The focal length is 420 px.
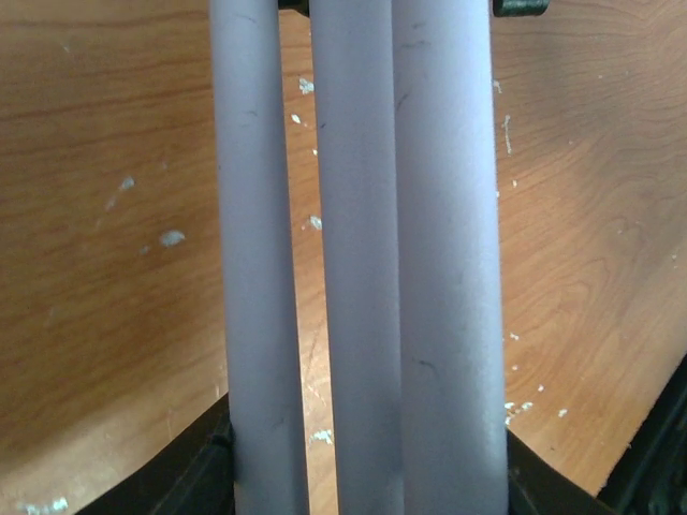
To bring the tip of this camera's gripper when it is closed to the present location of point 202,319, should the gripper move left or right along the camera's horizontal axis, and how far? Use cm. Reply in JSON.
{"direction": "left", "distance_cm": 4.2}

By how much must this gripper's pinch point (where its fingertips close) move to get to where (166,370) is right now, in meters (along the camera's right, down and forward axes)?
(-0.050, -0.003, 0.023)

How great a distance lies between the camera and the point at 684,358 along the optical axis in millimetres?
373

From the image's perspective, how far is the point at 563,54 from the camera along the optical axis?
9.43 inches

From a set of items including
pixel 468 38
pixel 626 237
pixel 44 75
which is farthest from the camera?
pixel 626 237

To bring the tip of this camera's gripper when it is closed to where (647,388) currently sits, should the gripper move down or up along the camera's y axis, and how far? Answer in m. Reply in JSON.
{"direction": "down", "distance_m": 0.067}

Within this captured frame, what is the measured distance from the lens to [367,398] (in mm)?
64

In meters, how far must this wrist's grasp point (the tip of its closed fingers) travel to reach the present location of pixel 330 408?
0.059

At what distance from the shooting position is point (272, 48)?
69 mm

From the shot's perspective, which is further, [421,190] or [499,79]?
[499,79]

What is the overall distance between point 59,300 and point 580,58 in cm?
29.2

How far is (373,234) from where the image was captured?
0.202 feet

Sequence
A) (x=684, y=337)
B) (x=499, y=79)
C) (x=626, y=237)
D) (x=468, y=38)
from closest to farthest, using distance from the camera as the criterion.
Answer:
1. (x=468, y=38)
2. (x=499, y=79)
3. (x=626, y=237)
4. (x=684, y=337)

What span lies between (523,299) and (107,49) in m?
0.208

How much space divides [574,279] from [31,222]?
0.872ft

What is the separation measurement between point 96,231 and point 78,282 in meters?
0.014

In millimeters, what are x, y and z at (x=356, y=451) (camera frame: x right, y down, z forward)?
(3, 30, 65)

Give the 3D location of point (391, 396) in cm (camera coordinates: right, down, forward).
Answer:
(0.8, 2.1, 6.3)

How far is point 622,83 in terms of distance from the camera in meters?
0.285

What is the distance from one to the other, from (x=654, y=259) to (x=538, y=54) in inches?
8.05

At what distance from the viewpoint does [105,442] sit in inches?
4.32

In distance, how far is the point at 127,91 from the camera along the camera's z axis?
0.363 ft

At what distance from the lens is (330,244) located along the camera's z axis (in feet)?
0.212

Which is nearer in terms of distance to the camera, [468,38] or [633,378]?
[468,38]

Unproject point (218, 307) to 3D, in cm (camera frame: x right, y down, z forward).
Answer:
(-3.7, 1.5, 12.6)

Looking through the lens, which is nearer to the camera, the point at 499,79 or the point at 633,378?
the point at 499,79

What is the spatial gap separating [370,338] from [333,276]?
1.1 cm
